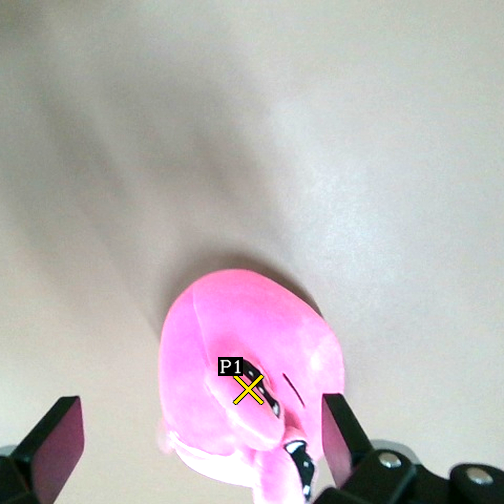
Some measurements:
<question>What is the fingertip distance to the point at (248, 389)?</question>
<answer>Approx. 9.2 centimetres</answer>
